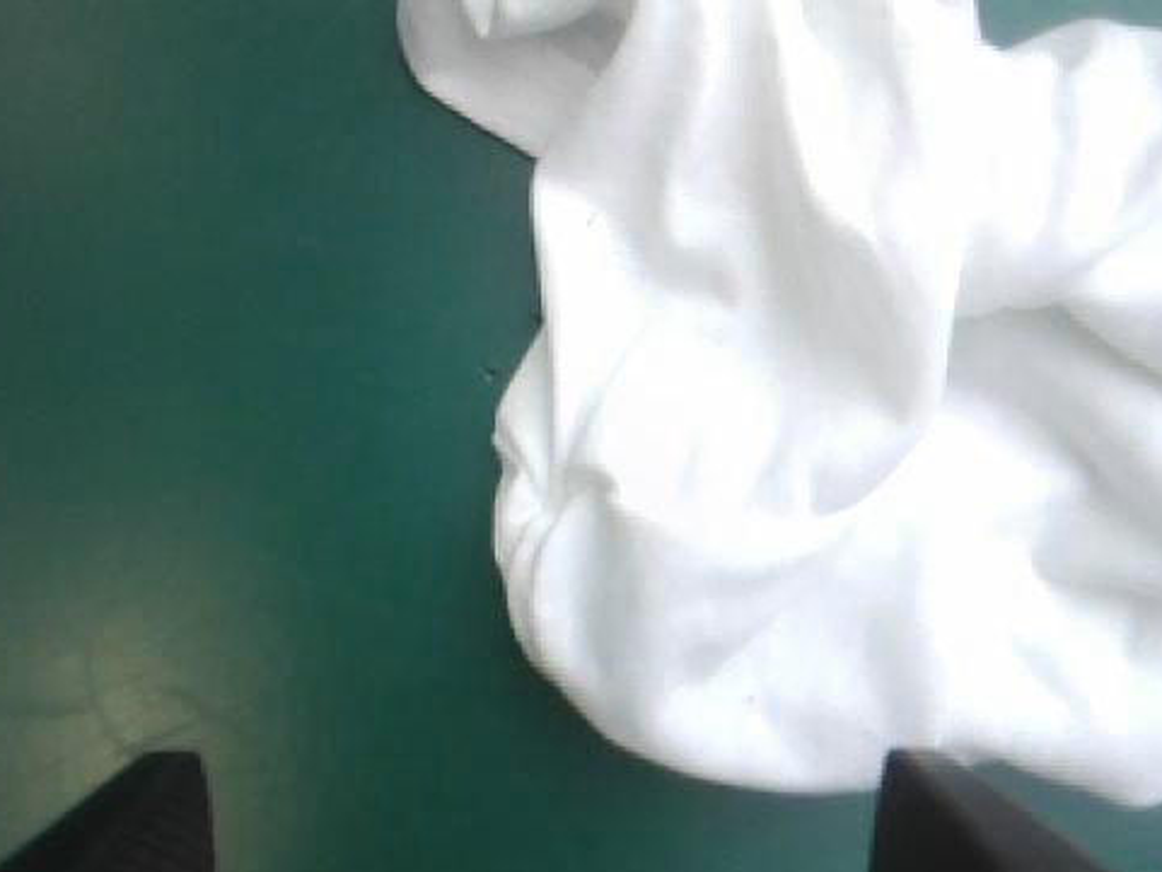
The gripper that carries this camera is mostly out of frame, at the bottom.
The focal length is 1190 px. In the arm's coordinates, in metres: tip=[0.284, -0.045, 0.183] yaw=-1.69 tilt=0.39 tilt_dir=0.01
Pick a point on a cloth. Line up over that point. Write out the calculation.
Cloth: pixel (911, 423)
Where the gripper would land: (574, 718)
Gap right in the picture ~ 0.058 m
Gap up in the picture ~ 0.047 m
Picture right, in the arm's axes = (cos(yaw), sin(yaw)) = (cos(-1.69), sin(-1.69)) = (-0.119, -0.993)
Picture up, in the arm's axes = (-sin(yaw), cos(yaw)) = (0.993, -0.119)
Move = gap right * picture right + gap up * picture up = 0.058 * (-0.119, -0.993) + 0.047 * (0.993, -0.119) = (0.040, -0.063) m
New position = tip + move = (0.284, -0.045) + (0.040, -0.063) = (0.324, -0.108) m
Distance to move = sqrt(0.040**2 + (-0.063)**2) = 0.075 m
Already lined up (within 0.02 m)? 0.075 >= 0.02, so no
